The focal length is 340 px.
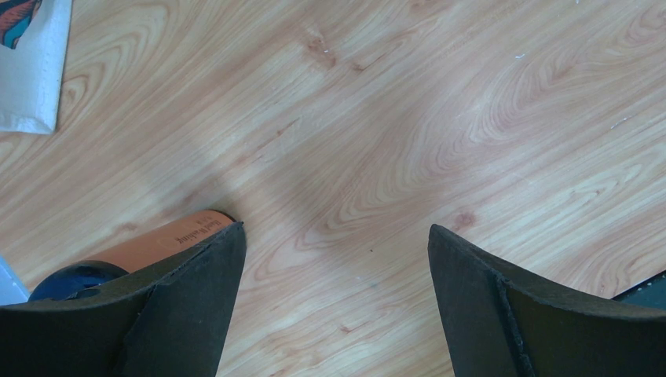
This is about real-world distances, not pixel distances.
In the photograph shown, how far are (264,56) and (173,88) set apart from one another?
7.6 centimetres

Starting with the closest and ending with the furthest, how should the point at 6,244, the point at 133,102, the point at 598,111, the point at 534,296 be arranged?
1. the point at 534,296
2. the point at 598,111
3. the point at 133,102
4. the point at 6,244

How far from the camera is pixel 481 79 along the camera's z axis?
0.816ft

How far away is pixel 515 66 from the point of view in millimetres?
246

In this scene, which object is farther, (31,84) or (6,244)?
(6,244)

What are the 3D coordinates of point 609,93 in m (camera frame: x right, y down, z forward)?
(0.197, -0.071, 0.244)

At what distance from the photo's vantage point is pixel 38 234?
0.940ft

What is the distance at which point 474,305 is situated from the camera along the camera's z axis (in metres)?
0.100

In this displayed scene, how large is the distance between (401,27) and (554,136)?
0.457 ft

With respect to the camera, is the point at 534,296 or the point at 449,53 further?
the point at 449,53

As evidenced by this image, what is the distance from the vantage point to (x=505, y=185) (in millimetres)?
258

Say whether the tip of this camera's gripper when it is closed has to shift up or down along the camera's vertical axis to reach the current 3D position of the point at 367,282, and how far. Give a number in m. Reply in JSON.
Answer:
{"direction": "down", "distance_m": 0.056}

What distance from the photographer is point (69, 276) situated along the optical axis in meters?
0.150

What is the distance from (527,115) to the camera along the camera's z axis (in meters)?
0.250

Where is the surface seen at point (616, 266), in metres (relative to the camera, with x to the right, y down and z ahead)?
(0.215, 0.058, 0.260)

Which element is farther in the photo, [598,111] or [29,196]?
[29,196]

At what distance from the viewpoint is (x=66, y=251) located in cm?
28.7

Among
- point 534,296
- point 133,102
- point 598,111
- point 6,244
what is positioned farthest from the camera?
point 6,244

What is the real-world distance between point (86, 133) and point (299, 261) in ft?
0.661

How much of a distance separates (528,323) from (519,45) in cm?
23.6

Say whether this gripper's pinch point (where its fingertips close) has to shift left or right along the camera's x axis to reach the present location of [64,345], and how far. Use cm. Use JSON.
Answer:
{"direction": "left", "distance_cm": 4.1}

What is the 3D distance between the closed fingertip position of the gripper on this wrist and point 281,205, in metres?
0.129

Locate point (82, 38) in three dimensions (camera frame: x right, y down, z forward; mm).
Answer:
(-201, -120, 263)

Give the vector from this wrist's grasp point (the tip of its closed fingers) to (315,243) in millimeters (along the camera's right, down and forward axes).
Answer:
(-18, 24, 123)

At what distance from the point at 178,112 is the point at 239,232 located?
6.74 inches

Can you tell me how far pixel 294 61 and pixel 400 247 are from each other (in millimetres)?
165

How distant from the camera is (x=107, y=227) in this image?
28.2 centimetres
